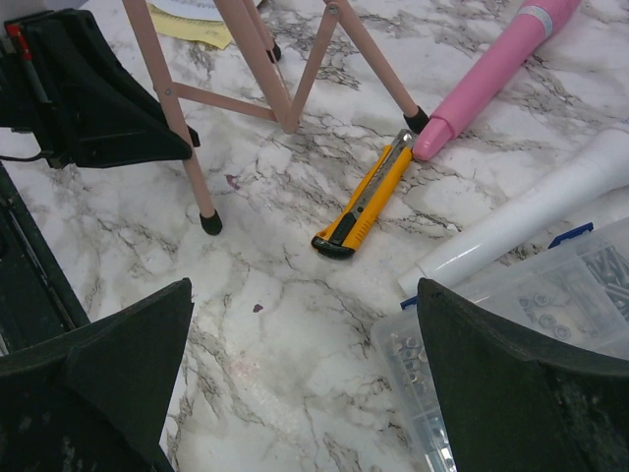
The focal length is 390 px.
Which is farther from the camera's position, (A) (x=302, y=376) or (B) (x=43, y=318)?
(B) (x=43, y=318)

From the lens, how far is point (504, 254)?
301 millimetres

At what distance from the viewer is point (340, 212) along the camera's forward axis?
1.210 ft

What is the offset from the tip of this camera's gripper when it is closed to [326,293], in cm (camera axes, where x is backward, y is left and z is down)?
(-19.3, -1.4, 2.9)

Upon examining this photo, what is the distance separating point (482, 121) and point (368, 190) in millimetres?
131

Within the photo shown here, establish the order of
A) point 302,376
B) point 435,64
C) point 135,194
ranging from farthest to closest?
point 135,194 > point 435,64 > point 302,376

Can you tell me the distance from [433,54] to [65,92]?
1.147 feet

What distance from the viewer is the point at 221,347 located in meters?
0.348

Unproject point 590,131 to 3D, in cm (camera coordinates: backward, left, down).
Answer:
(-33.5, -24.0, -9.5)

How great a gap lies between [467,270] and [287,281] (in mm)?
156

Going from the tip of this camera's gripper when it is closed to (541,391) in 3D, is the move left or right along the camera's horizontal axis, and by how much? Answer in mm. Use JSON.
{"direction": "right", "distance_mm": 44}

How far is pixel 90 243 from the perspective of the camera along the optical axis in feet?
1.443

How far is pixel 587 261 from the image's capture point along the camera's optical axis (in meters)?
0.256

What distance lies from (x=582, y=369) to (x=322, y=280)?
288mm

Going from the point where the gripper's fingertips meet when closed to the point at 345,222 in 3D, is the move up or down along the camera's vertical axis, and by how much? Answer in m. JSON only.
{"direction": "up", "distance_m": 0.034}

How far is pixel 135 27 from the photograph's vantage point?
242mm

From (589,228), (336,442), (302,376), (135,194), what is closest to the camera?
(589,228)

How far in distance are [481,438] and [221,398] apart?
0.929 feet

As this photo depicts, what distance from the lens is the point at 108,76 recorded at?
284mm

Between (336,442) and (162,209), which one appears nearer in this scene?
(336,442)

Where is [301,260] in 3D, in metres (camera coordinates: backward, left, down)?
(-0.361, 0.015, 0.020)

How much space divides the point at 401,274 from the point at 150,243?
27.0cm

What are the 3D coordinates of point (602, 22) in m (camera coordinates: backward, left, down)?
(-0.374, -0.280, -0.213)

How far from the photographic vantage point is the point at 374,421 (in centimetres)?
29.2

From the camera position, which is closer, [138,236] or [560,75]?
[560,75]

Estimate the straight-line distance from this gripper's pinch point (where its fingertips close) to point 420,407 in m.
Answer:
0.189

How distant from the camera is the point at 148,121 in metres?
0.286
